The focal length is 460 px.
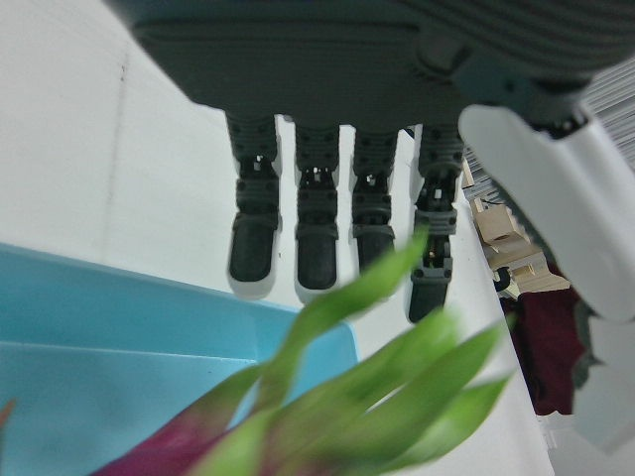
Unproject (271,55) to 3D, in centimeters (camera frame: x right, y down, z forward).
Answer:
(-0.8, -3.2, 8.1)

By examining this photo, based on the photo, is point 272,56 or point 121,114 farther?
point 121,114

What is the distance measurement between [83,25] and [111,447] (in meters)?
0.355

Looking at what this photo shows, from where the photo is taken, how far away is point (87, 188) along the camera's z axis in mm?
350

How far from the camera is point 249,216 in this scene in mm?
168

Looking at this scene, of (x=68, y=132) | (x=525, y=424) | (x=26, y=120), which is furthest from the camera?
(x=525, y=424)

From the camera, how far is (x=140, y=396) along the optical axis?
30.6cm

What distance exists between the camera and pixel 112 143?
0.386 m

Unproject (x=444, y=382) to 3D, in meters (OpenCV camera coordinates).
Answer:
(0.041, 0.048, 0.151)

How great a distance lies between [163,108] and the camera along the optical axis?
0.455 m

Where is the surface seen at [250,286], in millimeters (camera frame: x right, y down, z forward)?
(-23, 17, 155)

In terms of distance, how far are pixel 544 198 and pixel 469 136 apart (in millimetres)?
17

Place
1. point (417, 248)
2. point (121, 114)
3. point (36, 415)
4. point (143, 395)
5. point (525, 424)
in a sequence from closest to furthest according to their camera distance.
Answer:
point (417, 248) → point (36, 415) → point (143, 395) → point (121, 114) → point (525, 424)

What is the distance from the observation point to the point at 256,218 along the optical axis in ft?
0.549

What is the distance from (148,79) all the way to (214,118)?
0.086 meters

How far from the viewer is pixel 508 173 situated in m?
0.082

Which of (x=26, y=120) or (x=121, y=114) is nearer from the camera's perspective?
(x=26, y=120)

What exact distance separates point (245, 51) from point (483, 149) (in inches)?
1.80

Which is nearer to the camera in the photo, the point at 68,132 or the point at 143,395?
the point at 143,395

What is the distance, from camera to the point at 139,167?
15.79 inches

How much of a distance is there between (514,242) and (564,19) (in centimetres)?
156.8

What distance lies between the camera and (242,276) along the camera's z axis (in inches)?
6.14
